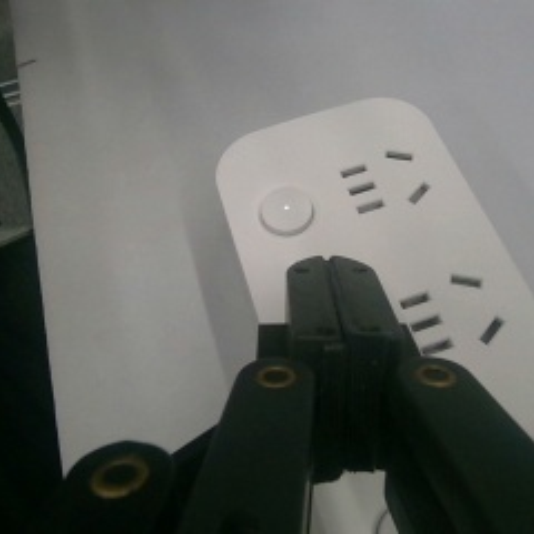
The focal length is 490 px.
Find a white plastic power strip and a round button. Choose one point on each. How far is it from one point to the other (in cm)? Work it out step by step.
White plastic power strip: pixel (343, 183), depth ≈ 13.9 cm
Round button: pixel (288, 210), depth ≈ 13.5 cm
Difference in the image plane ≈ 1.8 cm
Depth difference = 13.9 − 13.5 = 0.4 cm
Straight-line distance = √(difference in the image plane² + depth difference²) = √(1.8² + 0.4²) = 1.8 cm
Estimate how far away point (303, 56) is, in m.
0.206
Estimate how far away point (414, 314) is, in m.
0.121
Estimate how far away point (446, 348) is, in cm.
11.7
